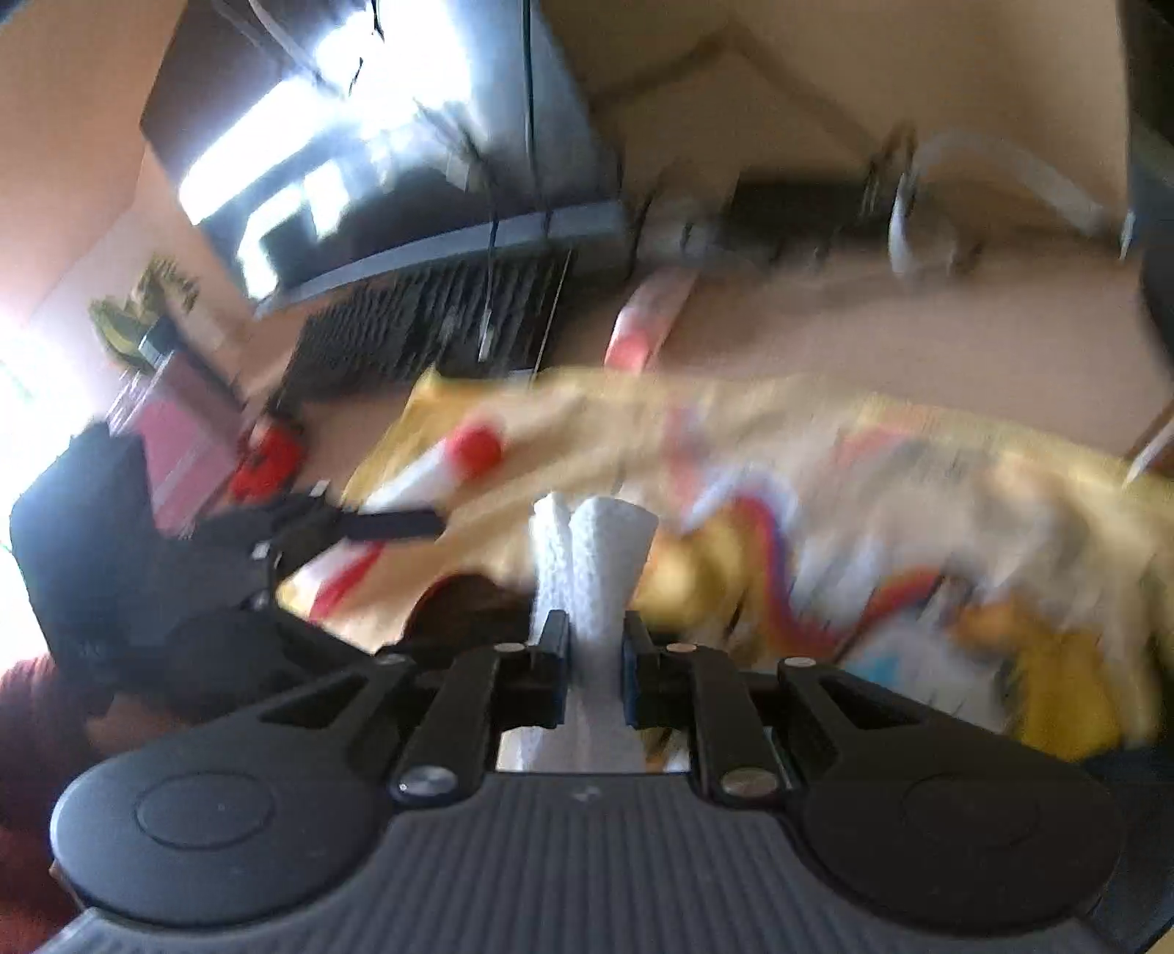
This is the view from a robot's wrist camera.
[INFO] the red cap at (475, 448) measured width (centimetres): 3.9
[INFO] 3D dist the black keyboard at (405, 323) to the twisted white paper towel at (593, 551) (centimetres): 41.7
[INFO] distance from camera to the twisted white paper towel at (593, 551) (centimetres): 12.9
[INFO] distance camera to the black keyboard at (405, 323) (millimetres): 472
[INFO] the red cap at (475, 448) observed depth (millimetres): 343
